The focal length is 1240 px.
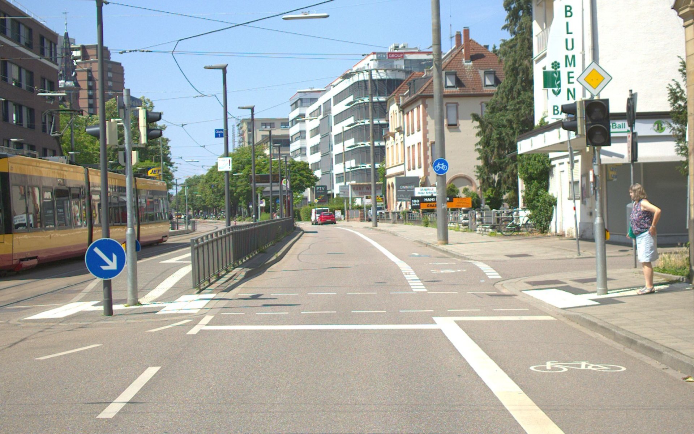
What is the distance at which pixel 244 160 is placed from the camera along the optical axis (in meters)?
28.9

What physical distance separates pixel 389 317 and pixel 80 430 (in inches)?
367

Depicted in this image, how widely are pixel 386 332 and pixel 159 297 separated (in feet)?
23.9

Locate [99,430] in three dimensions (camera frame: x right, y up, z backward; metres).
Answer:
(-1.74, -1.53, -8.78)

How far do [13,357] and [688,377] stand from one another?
7.11 meters

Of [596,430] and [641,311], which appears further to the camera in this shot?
[641,311]

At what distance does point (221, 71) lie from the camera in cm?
2882

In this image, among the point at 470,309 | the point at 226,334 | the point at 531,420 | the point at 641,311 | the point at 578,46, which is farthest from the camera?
the point at 578,46

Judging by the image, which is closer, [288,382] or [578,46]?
[288,382]

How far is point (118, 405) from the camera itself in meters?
9.84

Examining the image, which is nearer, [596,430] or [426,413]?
[596,430]

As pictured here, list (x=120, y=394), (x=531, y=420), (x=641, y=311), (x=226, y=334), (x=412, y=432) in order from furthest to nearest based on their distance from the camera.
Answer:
(x=641, y=311) > (x=226, y=334) > (x=120, y=394) > (x=531, y=420) > (x=412, y=432)

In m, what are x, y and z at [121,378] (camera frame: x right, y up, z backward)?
(-2.07, -1.52, -11.48)

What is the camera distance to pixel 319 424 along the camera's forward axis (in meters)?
9.09

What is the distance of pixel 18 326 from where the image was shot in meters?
17.6

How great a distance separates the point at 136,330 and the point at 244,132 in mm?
13053

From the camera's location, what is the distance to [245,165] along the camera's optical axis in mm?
28843

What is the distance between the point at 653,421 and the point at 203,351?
18.9 ft

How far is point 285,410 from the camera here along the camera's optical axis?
9.64 m

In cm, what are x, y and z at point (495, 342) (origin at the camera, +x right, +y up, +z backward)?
(175, -150, -1440)

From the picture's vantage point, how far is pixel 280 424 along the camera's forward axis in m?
9.07

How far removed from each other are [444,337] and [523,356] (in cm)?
194

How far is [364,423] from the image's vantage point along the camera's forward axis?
9.04 metres
